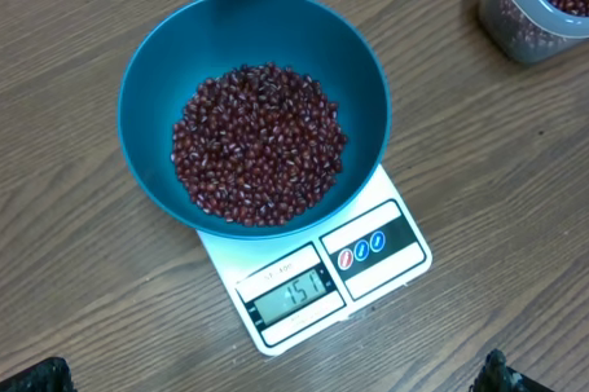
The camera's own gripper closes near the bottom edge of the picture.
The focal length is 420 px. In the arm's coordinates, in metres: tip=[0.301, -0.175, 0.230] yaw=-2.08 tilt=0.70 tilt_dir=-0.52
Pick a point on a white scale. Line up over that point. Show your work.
White scale: pixel (306, 277)
Going straight down, the gripper lands at: (274, 351)
Gap right in the picture ≈ 0.023 m
Gap up in the picture ≈ 0.055 m
Picture right, in the arm's axes = (cos(yaw), sin(yaw)) = (cos(-2.08), sin(-2.08)) = (-0.487, -0.873)
Picture up, in the arm's axes = (-sin(yaw), cos(yaw)) = (0.873, -0.487)
Move = gap right × picture right + gap up × picture up = 0.023 × (-0.487, -0.873) + 0.055 × (0.873, -0.487) = (0.037, -0.047) m
Goal = tip + move = (0.301, -0.175) + (0.037, -0.047) = (0.338, -0.222) m
Length of the move = √(0.037² + (-0.047)²) = 0.060 m
Lined up before moving (within 0.02 m)? 0.060 ≥ 0.02, so no
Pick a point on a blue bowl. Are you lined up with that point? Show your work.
Blue bowl: pixel (222, 34)
Going straight down, the gripper lands at: (274, 351)
Gap right in the picture ≈ -0.040 m
Gap up in the picture ≈ 0.220 m
Picture right, in the arm's axes = (cos(yaw), sin(yaw)) = (cos(-2.08), sin(-2.08)) = (-0.487, -0.873)
Picture up, in the arm's axes = (-sin(yaw), cos(yaw)) = (0.873, -0.487)
Move = gap right × picture right + gap up × picture up = -0.040 × (-0.487, -0.873) + 0.220 × (0.873, -0.487) = (0.212, -0.072) m
Goal = tip + move = (0.301, -0.175) + (0.212, -0.072) = (0.513, -0.247) m
Length of the move = √(0.212² + (-0.072)²) = 0.224 m
Lined up (within 0.02 m)? 0.224 ≥ 0.02, so no
